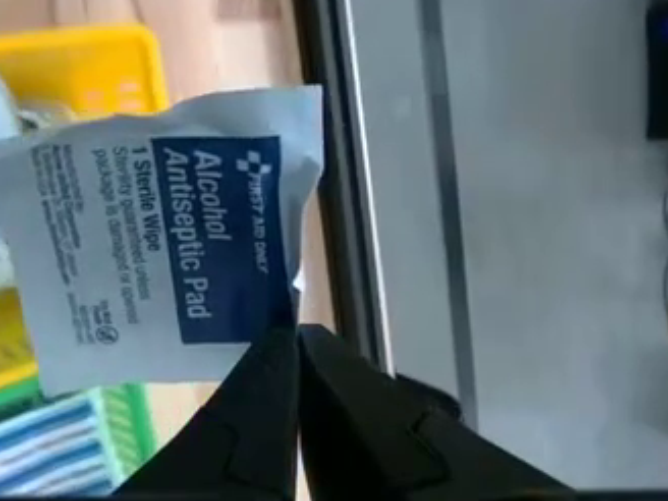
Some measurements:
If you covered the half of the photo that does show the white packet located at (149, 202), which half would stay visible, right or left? right
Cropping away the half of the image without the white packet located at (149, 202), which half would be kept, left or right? left
